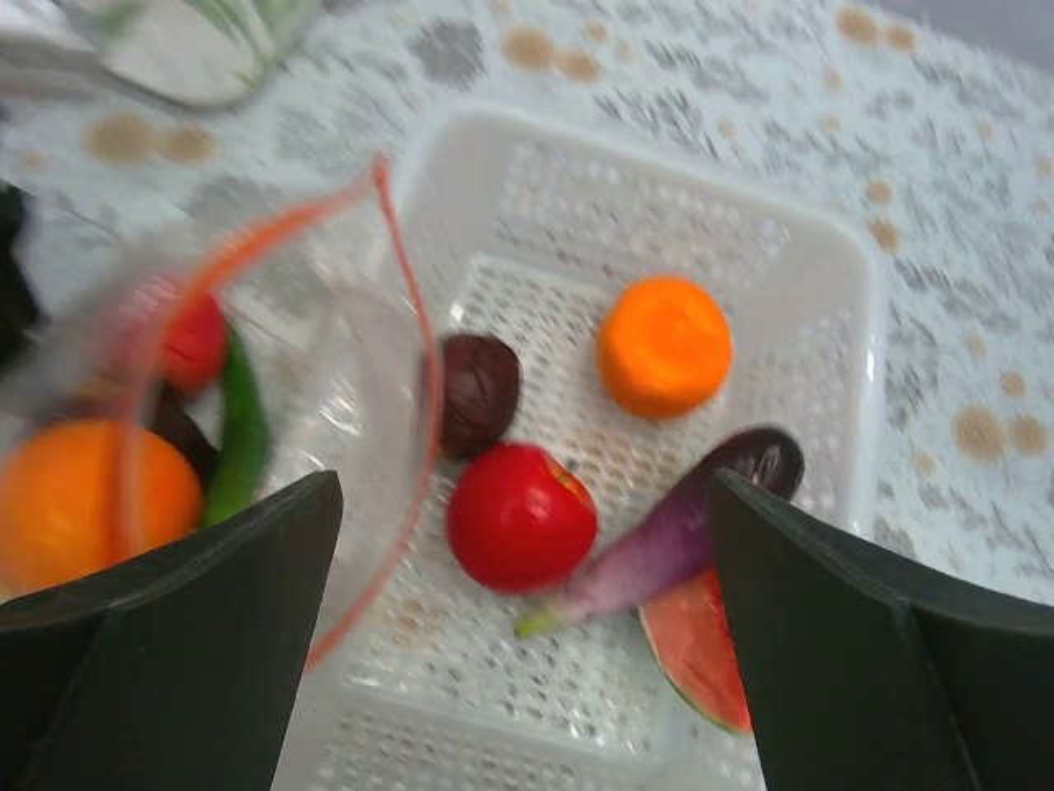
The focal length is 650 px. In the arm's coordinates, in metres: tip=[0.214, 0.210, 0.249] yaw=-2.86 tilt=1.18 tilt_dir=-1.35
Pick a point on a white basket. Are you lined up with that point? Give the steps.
White basket: pixel (791, 248)
Going straight down, the gripper lands at: (474, 548)
Error right in the picture: about 0.172 m
Error up in the picture: about 0.168 m
Picture right, in the arm's axes = (cos(yaw), sin(yaw)) = (cos(-2.86), sin(-2.86)) = (-0.961, -0.278)
Picture up, in the arm's axes = (-sin(yaw), cos(yaw)) = (0.278, -0.961)
Move = error right * picture right + error up * picture up = 0.172 * (-0.961, -0.278) + 0.168 * (0.278, -0.961) = (-0.119, -0.209) m
New position = tip + move = (0.214, 0.210) + (-0.119, -0.209) = (0.095, 0.001) m
Length of the move = sqrt((-0.119)^2 + (-0.209)^2) = 0.241 m
Lined up (within 0.02 m)? 0.241 >= 0.02, so no
